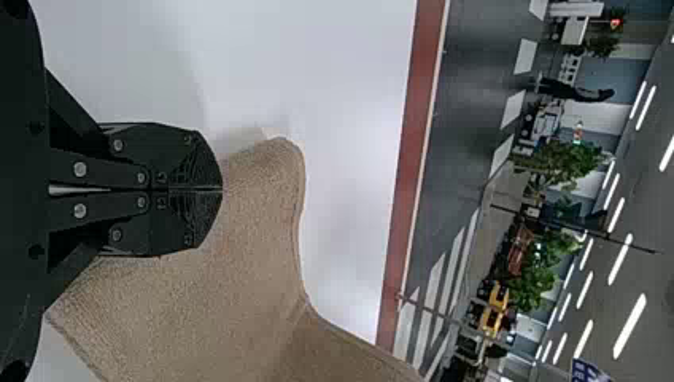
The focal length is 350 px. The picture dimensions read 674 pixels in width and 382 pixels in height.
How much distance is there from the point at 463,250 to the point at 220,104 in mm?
6322

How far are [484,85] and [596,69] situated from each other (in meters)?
9.183

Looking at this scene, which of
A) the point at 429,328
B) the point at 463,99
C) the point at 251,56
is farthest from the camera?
the point at 429,328

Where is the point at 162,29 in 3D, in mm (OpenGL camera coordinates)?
(-100, 92, -196)

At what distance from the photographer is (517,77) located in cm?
599.1

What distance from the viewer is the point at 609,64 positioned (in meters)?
10.423

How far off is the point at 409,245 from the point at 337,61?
3.398 meters

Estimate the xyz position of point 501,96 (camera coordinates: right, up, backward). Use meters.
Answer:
(2.574, 1.460, -5.365)

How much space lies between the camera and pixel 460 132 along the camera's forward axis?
4002mm

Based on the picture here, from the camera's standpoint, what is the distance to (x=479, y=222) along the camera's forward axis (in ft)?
21.291

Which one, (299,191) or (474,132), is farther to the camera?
(474,132)

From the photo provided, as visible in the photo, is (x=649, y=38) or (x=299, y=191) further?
(x=649, y=38)

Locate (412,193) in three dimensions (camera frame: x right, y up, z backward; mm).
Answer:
(712, -36, -3259)

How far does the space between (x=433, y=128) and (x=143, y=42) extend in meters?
3.239

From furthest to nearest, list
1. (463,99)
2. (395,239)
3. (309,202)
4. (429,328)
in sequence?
(429,328) → (463,99) → (395,239) → (309,202)

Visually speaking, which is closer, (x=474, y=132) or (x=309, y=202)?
(x=309, y=202)

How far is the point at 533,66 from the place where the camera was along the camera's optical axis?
7159mm

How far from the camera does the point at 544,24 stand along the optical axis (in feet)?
22.694

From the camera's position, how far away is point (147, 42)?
0.626ft

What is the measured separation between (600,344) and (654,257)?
2015mm

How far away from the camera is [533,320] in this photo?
10256mm

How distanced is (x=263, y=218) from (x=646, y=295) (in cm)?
689.5

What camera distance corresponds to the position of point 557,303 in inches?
397.69
